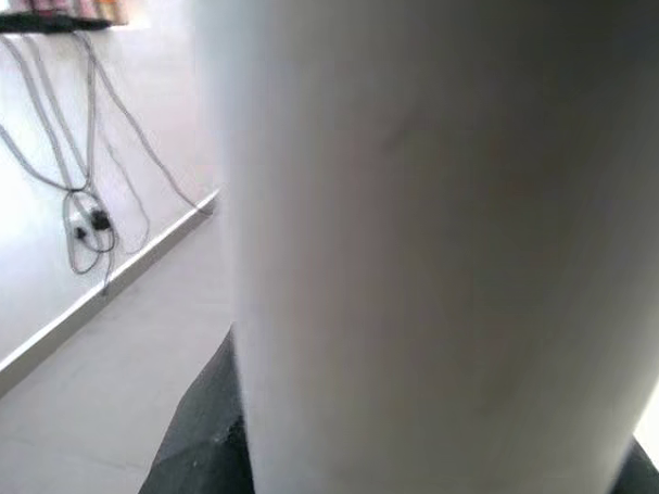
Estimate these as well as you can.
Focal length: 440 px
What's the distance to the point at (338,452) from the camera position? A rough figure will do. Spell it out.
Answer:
six centimetres
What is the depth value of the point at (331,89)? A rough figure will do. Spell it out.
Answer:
five centimetres
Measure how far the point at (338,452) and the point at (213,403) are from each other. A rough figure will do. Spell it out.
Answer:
two centimetres
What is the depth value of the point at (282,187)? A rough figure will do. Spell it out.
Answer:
five centimetres
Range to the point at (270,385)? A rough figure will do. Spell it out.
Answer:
seven centimetres
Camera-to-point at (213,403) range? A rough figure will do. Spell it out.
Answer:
seven centimetres
